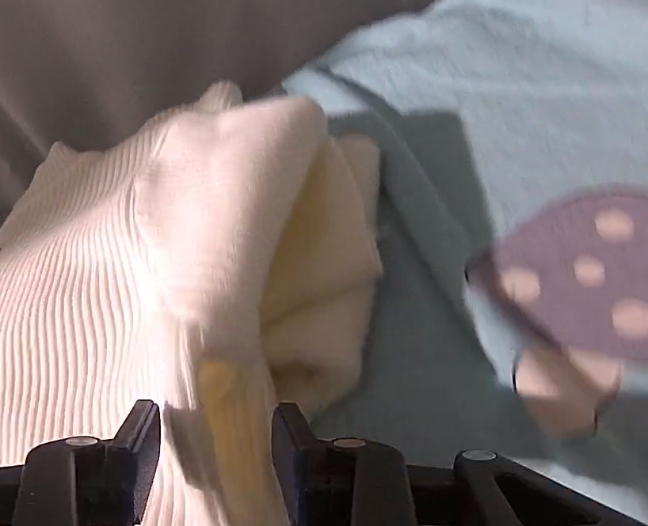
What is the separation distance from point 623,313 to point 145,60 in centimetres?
38.3

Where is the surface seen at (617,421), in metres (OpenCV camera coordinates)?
(0.096, 0.049, 0.168)

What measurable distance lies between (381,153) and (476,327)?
10.1 centimetres

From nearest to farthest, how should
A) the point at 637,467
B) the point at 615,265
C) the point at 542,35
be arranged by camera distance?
the point at 637,467 < the point at 615,265 < the point at 542,35

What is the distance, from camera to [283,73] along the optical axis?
471mm

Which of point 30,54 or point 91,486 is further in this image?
point 30,54

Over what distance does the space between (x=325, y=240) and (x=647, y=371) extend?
125 millimetres

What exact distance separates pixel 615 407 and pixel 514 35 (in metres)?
0.207

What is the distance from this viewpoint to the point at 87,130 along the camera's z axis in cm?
45.1

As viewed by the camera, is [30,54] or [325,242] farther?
[30,54]

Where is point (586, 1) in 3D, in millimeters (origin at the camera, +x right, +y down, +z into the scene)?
(144, -137, 269)

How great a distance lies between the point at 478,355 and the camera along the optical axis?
0.674 ft

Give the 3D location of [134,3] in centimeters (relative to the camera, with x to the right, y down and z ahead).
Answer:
(-13.4, -19.5, 39.2)

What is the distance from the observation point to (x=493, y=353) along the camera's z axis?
20.2 cm

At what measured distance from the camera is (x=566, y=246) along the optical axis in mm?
211

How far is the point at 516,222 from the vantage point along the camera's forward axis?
22.7 cm

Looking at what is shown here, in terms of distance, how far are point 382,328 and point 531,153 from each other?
0.333ft

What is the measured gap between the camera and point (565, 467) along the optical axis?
6.57 inches

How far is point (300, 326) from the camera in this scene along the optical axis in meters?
0.205

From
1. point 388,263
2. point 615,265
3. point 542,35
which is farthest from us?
point 542,35

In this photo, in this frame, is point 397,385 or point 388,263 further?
point 388,263

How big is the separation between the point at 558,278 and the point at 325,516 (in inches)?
5.63

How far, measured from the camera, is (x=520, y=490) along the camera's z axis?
84mm
